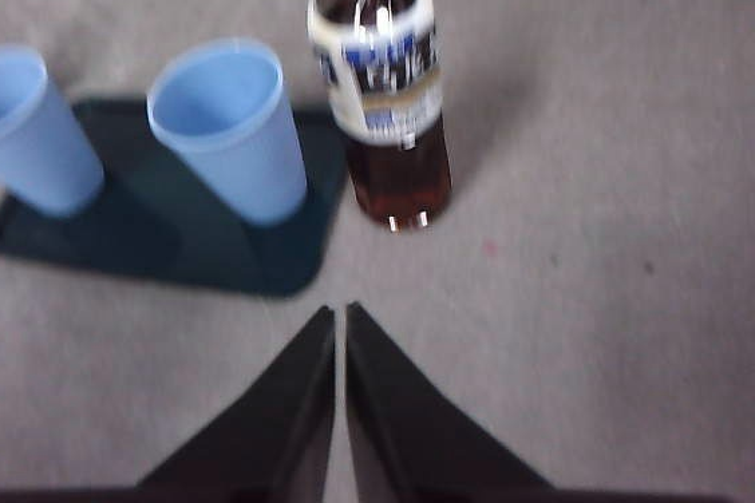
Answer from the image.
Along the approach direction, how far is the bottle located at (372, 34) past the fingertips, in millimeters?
172 mm
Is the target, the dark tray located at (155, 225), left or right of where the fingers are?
left
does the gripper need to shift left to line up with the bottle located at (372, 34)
no
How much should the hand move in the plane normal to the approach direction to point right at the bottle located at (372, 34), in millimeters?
right 15 mm, up 35 mm
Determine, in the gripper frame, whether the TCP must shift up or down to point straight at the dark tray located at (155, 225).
down
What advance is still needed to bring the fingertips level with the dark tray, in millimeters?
291 mm
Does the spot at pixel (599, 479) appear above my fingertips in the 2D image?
no
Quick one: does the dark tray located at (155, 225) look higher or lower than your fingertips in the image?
higher
